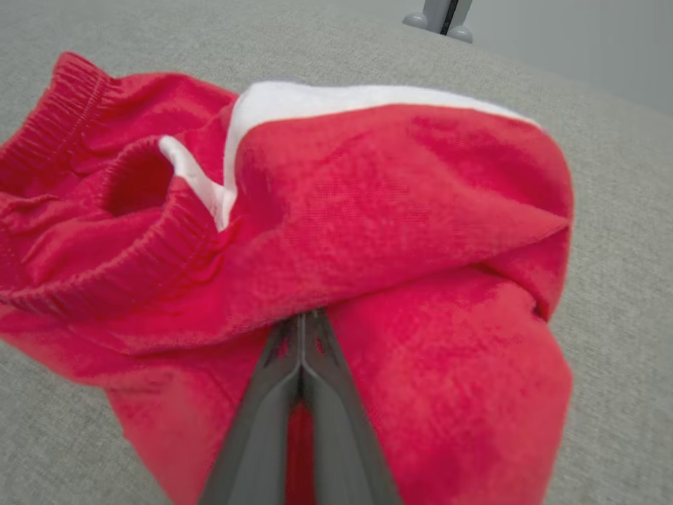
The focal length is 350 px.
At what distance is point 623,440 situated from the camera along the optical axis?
0.12 m

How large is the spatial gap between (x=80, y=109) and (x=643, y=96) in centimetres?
68.2

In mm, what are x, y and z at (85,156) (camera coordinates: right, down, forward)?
(-107, -42, 138)

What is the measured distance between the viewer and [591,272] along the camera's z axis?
0.16m

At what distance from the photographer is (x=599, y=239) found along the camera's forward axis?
17.2cm

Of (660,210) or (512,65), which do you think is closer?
(660,210)

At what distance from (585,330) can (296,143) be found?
133 millimetres

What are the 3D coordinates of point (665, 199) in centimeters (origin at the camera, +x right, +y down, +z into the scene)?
(17.3, -2.8, 19.9)

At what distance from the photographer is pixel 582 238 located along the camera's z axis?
0.557 feet

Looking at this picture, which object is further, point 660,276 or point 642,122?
point 642,122

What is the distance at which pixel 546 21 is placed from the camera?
20.26 inches

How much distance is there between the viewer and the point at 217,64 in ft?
0.68

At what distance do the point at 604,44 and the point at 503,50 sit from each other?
124 millimetres

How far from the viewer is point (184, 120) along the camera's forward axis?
152 mm

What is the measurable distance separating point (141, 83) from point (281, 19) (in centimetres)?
14.7

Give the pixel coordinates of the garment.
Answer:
(378, 196)

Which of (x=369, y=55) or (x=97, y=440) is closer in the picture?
(x=97, y=440)

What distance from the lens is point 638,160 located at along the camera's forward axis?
21.6cm
